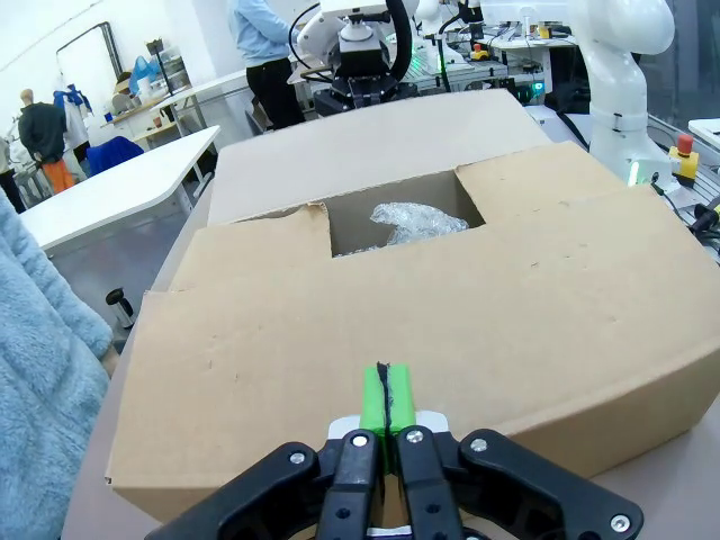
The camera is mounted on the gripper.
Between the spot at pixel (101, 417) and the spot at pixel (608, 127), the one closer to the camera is the spot at pixel (101, 417).
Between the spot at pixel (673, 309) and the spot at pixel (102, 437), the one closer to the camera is the spot at pixel (673, 309).
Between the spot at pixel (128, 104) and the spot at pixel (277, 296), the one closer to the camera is the spot at pixel (277, 296).
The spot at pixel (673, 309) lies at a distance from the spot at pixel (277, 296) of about eight inches.
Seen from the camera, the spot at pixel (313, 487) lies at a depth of four inches.
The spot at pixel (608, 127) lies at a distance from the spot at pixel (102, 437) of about thirty-three inches.
